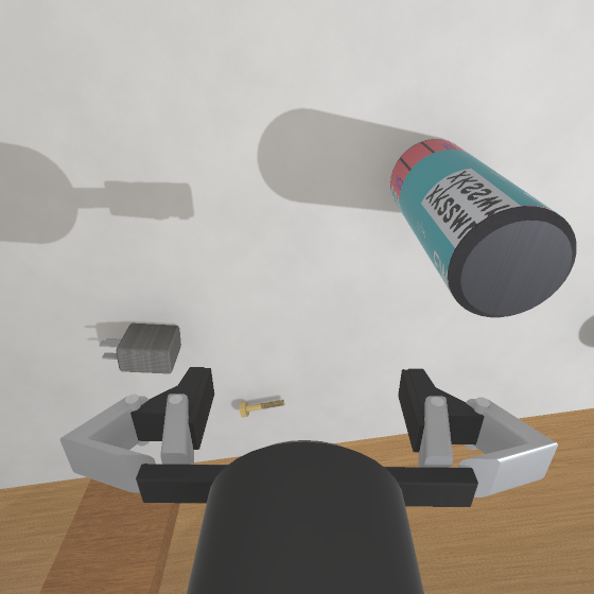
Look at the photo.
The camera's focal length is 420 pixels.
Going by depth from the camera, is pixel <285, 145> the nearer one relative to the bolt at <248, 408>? Yes
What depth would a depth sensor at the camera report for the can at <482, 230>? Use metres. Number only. 0.168
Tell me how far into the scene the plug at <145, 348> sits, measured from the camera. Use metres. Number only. 0.323
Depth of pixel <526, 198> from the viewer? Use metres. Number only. 0.174
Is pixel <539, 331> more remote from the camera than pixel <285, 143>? Yes
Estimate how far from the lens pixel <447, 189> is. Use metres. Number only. 0.205
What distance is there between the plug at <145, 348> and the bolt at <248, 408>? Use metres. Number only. 0.119
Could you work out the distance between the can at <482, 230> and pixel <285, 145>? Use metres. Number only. 0.154
